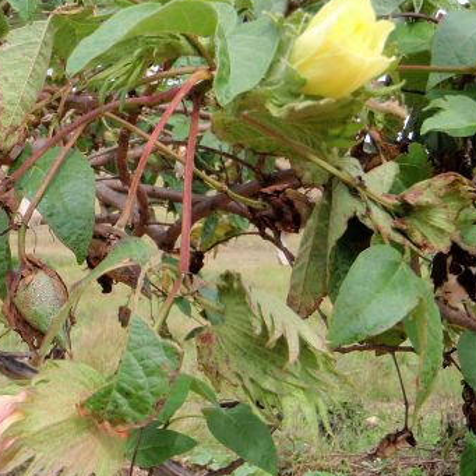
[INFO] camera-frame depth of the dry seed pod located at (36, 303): 22.7 inches
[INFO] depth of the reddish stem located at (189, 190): 20.6 inches
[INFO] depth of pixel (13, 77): 22.2 inches
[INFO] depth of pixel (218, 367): 21.5 inches
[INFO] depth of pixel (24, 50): 22.5 inches
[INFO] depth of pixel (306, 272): 24.0 inches
